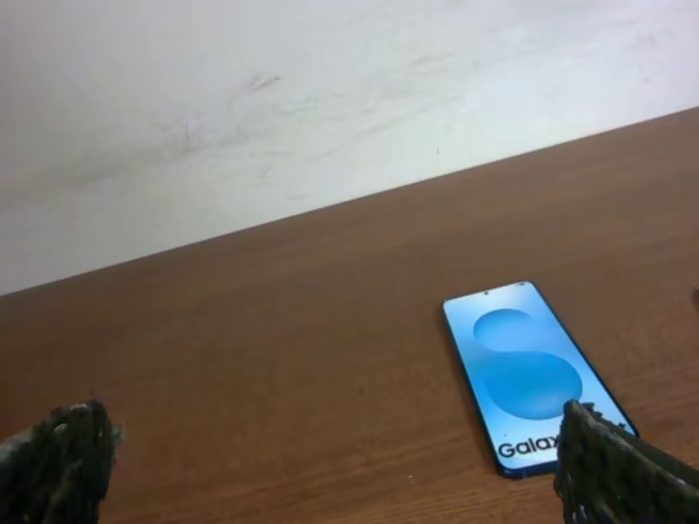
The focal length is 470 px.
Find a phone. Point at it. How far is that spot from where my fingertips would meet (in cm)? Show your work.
Where the fingertips would meet: at (339, 430), depth: about 9.5 cm
Phone: at (529, 370), depth: about 30.4 cm
Ahead = object depth - fingertip depth = 30.4 - 9.5 = 20.9 cm
Right of the fingertips: about 12.0 cm
Down from the fingertips: about 3.5 cm
Total distance = sqrt(ahead^2 + right^2 + down^2) = sqrt(20.9^2 + 12.0^2 + 3.5^2) = 24.4 cm
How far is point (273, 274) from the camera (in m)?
0.517
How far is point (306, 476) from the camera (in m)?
0.289
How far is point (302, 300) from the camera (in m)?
0.459
